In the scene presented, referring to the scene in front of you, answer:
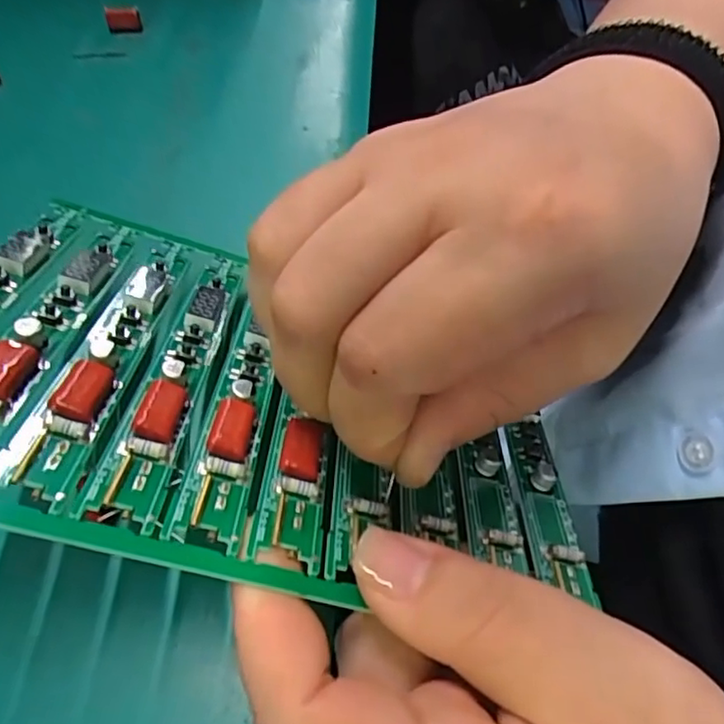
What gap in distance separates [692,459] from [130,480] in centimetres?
15.0

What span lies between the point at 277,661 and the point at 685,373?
139 mm

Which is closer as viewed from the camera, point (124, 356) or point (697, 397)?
point (124, 356)

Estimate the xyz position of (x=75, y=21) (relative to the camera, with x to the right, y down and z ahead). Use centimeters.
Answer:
(-13.6, -16.1, 29.4)

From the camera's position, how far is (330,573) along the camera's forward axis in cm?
12.6

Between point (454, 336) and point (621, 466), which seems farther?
point (621, 466)

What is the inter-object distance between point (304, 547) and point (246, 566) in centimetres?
1.4

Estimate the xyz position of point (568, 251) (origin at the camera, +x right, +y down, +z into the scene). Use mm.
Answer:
(38, -20, 112)

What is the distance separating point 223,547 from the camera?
0.403ft

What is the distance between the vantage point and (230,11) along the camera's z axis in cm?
31.9

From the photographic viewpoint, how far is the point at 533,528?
0.155 m

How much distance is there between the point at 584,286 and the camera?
117 mm

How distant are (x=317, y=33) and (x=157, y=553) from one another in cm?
27.7

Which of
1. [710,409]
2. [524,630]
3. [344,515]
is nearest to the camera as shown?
[524,630]

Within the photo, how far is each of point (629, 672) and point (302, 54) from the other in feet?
0.957

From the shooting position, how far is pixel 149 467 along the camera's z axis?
0.130 metres

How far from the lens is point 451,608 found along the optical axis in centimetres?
11.4

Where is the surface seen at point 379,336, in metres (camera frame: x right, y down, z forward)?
(0.003, -0.005, 0.114)

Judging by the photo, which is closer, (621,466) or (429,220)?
(429,220)

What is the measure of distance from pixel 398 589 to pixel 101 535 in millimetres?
57

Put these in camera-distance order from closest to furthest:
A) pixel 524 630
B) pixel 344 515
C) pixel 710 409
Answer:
pixel 524 630 < pixel 344 515 < pixel 710 409

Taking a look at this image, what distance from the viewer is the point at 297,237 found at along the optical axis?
12.6 cm

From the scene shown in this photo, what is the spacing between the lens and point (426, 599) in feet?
0.380
